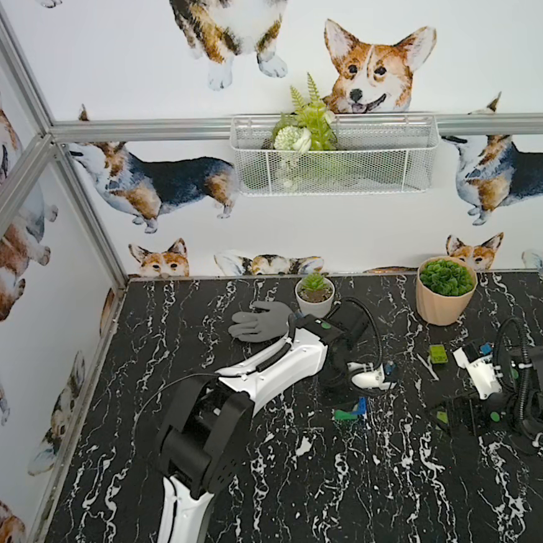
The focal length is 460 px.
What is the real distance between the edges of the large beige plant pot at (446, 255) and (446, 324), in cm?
16.5
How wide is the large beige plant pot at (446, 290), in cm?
13.6
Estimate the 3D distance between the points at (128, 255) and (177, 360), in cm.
34.6
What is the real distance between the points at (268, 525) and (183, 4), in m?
0.926
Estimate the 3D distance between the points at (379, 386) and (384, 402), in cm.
16.7
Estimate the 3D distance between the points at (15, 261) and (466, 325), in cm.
96.3
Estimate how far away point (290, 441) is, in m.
0.946
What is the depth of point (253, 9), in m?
0.807
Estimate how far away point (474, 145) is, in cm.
101.6
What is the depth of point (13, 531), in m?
0.832
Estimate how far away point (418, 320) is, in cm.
114.5
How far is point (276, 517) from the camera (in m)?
0.848
